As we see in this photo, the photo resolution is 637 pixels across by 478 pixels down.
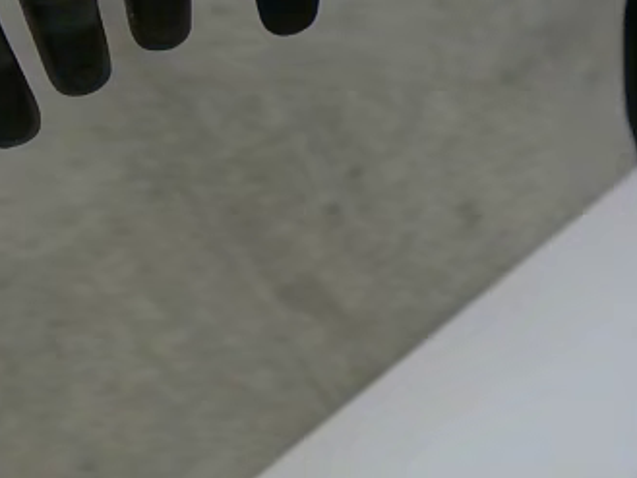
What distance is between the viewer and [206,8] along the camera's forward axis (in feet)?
2.213

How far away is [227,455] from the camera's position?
0.654m

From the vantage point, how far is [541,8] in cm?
78.5

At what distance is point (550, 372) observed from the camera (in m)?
0.497

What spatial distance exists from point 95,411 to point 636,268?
442 mm

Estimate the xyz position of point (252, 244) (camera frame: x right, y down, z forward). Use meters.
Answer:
(-0.058, 0.006, 0.674)

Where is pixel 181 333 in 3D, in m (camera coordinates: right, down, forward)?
(-0.118, 0.082, 0.648)

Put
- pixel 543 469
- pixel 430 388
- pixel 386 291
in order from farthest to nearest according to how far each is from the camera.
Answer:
pixel 386 291 > pixel 430 388 > pixel 543 469

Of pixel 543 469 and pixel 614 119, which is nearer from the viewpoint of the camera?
pixel 543 469

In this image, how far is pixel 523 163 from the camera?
76.8 cm

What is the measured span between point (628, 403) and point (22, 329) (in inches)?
17.92

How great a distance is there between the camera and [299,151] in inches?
27.29

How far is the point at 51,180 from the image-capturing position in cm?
62.3

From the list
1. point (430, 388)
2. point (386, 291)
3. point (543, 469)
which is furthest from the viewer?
point (386, 291)

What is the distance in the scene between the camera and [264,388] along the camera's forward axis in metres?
0.668

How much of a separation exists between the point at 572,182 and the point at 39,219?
20.23 inches

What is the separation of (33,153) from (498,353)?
0.403m

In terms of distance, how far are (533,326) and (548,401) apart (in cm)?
13.2

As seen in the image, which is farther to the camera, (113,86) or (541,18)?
(541,18)

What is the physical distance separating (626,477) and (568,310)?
0.230 m

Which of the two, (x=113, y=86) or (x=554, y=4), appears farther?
(x=554, y=4)

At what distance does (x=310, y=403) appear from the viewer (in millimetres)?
681

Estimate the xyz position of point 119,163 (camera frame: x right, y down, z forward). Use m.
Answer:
(-0.167, -0.062, 0.642)
